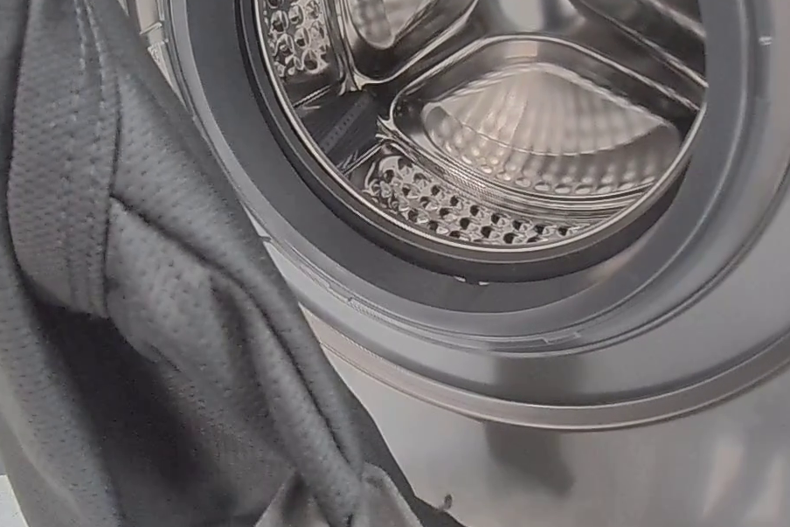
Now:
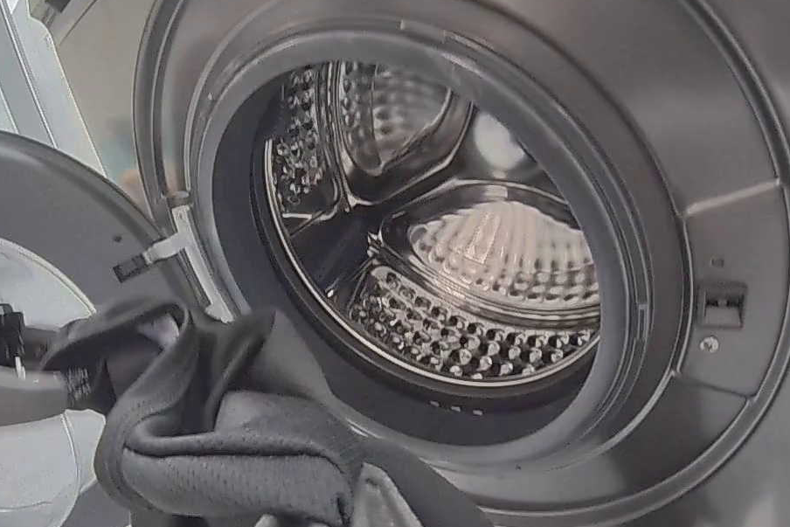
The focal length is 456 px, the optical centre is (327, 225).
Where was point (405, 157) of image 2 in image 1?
[417, 26]
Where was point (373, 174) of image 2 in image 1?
[382, 47]
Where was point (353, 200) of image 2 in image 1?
[360, 79]
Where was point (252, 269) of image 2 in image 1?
[240, 115]
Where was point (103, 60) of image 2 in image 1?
out of view
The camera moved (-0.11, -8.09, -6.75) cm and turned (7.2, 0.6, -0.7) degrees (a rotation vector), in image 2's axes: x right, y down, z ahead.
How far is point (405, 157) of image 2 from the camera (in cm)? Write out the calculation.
In image 1: (417, 26)
Lens distortion: too large to triangulate
Depth by eye ≈ 59.0 cm
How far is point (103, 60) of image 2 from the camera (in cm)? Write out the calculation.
In image 1: out of view, so can't triangulate
Depth by eye ≈ 35.2 cm
